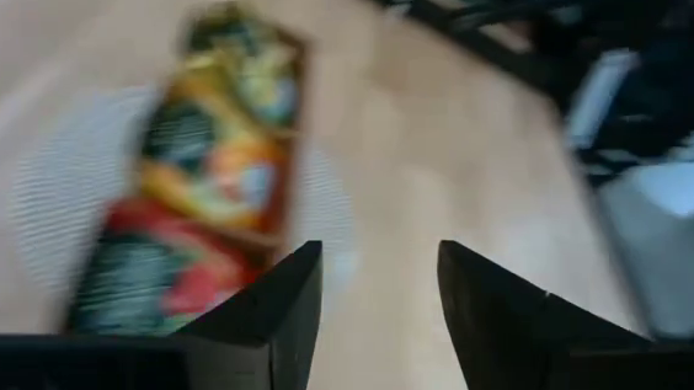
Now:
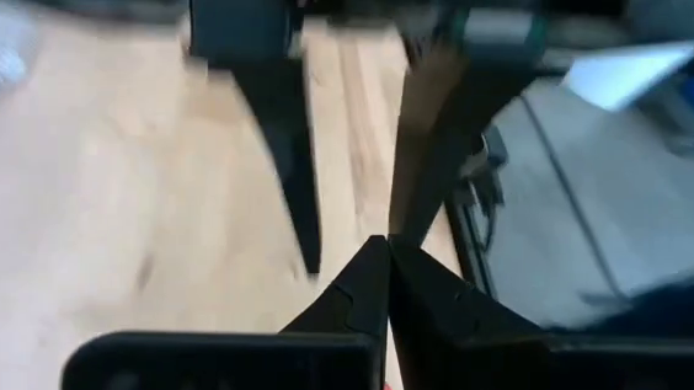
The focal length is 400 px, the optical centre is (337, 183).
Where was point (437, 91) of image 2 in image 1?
moved
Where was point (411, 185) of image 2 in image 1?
moved
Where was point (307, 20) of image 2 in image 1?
moved
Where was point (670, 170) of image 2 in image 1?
out of view
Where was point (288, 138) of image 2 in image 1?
moved
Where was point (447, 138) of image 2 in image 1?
moved
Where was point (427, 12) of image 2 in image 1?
moved
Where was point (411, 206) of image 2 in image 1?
moved
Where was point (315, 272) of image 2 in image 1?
moved
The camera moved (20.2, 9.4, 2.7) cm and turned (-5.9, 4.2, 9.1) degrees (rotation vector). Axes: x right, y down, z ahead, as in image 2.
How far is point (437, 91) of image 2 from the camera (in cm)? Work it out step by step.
In image 1: it moved, so can't triangulate
Depth by eye ≈ 11.7 cm
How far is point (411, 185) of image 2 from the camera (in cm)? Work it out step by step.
In image 1: it moved, so can't triangulate
Depth by eye ≈ 12.8 cm
